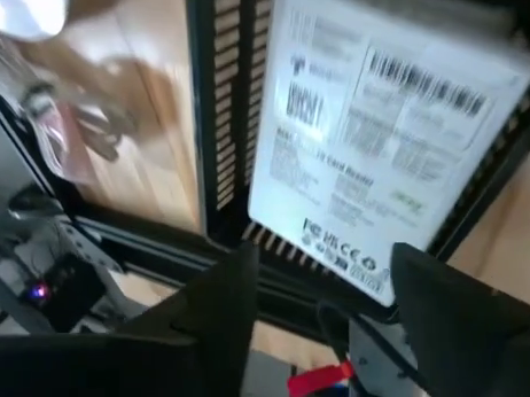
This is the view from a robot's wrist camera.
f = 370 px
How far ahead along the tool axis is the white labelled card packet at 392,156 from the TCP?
41 millimetres
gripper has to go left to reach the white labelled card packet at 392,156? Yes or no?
no
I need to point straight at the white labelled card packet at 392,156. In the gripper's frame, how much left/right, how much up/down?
28 millimetres right and 21 millimetres up
